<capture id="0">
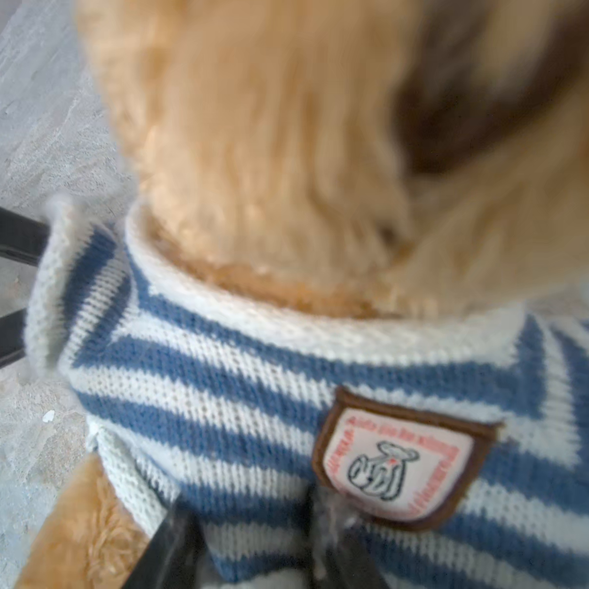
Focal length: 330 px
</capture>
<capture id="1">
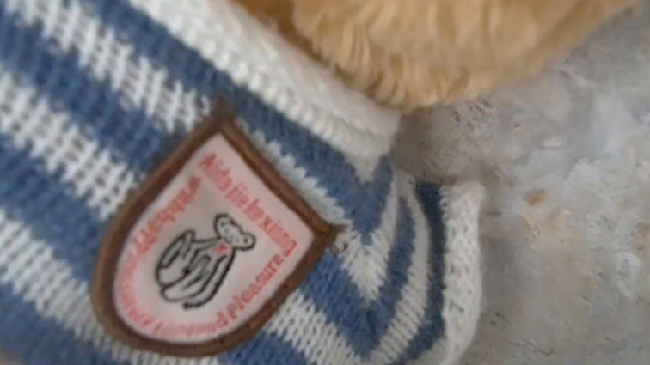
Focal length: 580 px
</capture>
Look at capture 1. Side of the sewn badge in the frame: left.
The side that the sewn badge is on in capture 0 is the right.
